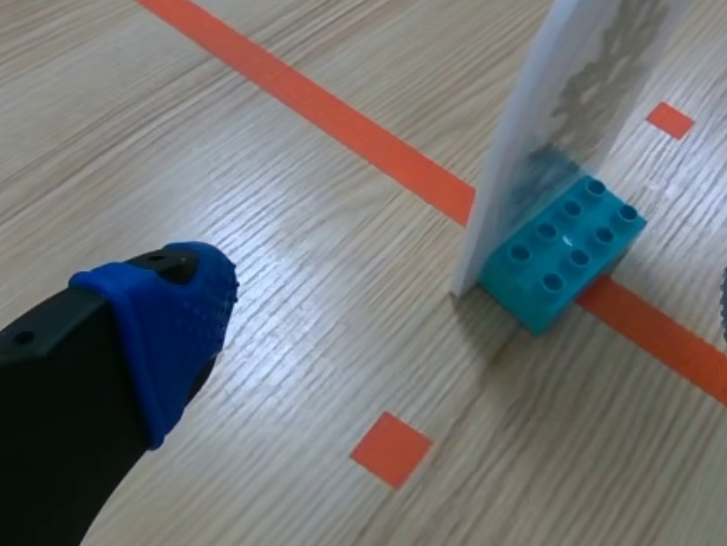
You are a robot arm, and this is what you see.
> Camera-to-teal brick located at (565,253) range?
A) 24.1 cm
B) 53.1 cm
A)
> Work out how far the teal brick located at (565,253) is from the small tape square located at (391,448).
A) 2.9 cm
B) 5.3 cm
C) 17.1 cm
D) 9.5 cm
D)
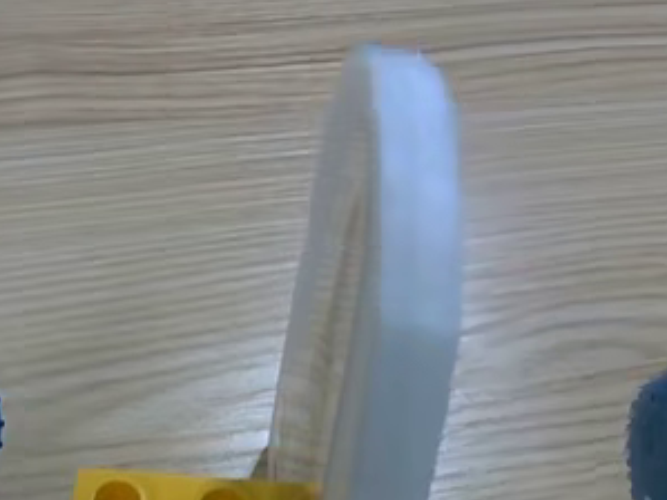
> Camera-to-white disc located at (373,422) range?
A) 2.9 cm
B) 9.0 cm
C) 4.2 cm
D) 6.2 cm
D)
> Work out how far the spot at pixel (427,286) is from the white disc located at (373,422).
1.0 cm
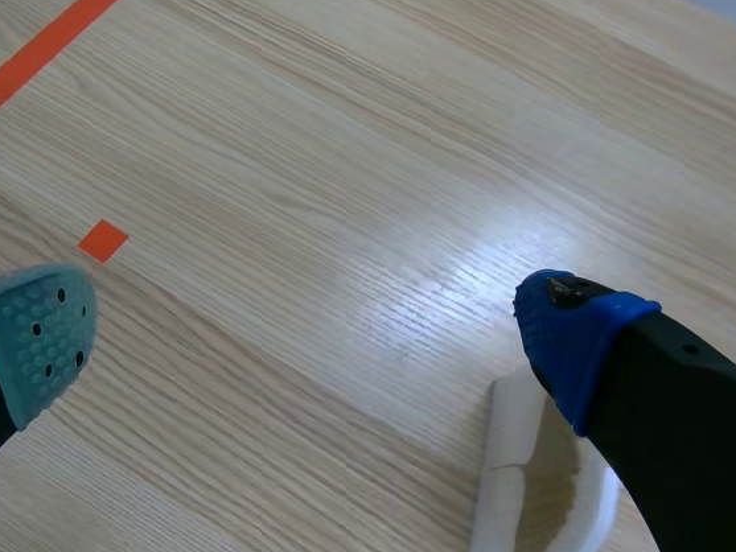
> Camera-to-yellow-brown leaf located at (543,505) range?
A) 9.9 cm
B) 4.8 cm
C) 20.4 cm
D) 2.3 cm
C)
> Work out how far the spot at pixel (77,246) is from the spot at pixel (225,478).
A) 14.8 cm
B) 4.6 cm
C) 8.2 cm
A)
